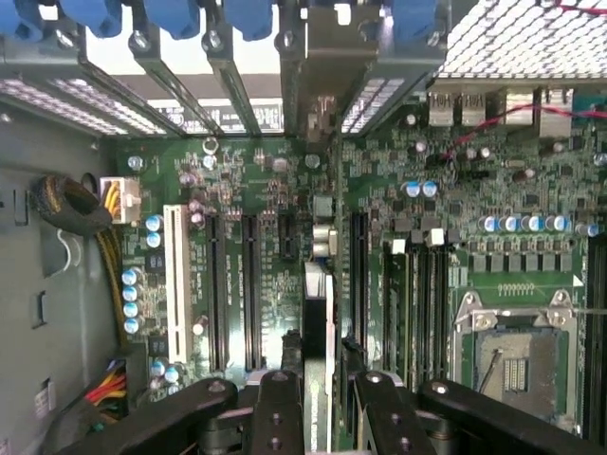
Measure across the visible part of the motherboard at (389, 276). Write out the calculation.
Actual span ≈ 27.1 cm
Edge pixels: (124, 291), (588, 265)
Apparent span = √((588 − 124)² + (291 − 265)²) = 465 px
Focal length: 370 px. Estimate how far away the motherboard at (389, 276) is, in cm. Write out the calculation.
Depth = focal length × actual span ÷ apparent span = 370 × 27.1 ÷ 465 = 21.6 cm
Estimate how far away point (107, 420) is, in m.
0.18
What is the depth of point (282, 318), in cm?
21.7
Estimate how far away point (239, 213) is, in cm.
21.4
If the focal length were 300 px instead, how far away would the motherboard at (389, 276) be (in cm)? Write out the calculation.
Depth = focal length × actual span ÷ apparent span = 300 × 27.1 ÷ 465 = 17.5 cm
